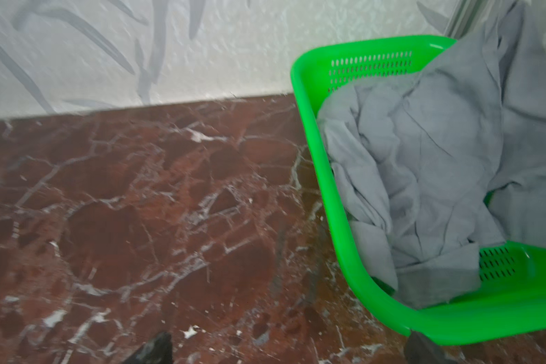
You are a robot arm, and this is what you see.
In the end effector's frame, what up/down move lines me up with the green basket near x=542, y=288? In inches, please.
3.4 down
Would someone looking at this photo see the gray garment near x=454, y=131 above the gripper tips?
yes
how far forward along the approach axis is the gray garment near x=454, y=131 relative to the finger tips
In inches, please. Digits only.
10.0
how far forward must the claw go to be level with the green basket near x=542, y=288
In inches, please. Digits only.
4.4
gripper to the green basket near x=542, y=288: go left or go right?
right
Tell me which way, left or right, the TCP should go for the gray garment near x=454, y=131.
right
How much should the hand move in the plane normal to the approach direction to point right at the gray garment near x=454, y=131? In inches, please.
9.0 right and 1.3 up
